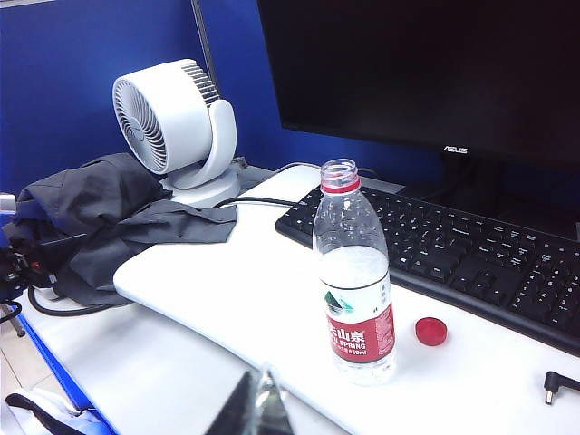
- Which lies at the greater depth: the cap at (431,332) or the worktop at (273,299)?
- The worktop.
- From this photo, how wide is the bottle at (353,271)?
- Around 59 mm.
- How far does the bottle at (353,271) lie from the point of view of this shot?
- Around 335 mm.
